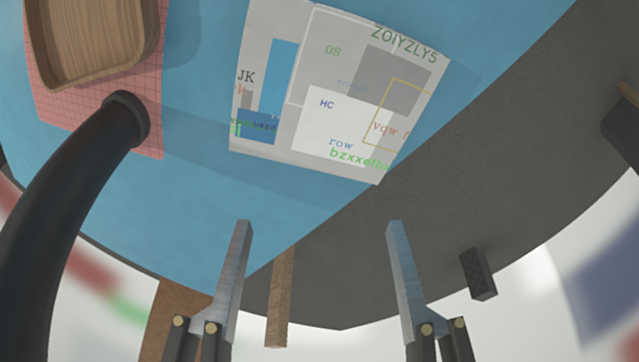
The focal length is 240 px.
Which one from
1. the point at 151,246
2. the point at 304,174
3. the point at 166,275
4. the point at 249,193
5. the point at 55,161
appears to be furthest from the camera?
the point at 166,275

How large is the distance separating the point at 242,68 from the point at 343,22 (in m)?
0.10

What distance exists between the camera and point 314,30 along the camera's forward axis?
0.18 metres

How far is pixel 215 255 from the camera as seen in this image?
51.4cm

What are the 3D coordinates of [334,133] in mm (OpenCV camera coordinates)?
(16, -51, 249)

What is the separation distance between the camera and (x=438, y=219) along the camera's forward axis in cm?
189.5

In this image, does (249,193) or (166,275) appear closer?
(249,193)

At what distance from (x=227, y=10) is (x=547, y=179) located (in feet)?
8.66

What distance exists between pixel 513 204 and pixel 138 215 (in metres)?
2.65

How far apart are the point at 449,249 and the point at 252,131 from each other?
2.64 metres

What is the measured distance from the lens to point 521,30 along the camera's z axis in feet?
0.56

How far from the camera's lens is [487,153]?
1394 millimetres

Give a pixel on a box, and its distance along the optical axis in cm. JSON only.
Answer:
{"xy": [328, 88], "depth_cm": 21.4}

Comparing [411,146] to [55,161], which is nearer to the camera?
[55,161]

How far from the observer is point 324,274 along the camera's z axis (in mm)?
2611

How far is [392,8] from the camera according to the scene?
0.18m

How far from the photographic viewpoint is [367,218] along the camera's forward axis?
1875 millimetres

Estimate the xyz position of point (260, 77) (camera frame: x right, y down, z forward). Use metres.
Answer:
(-0.056, -0.097, 0.206)
